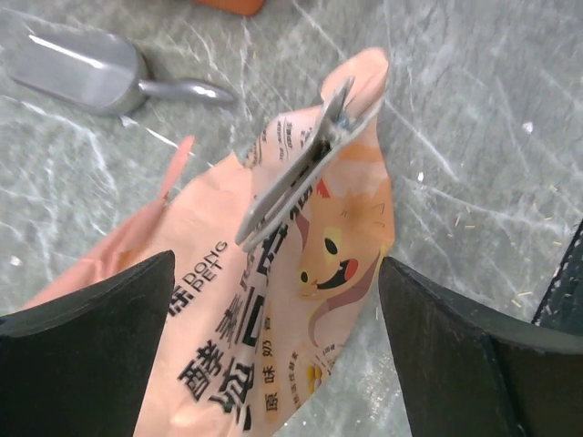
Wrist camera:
object width the grey metal scoop handle located at (187,90) (millimeters): 18
camera proximity the bag located at (261,319) vs the grey metal scoop handle located at (187,90): bag
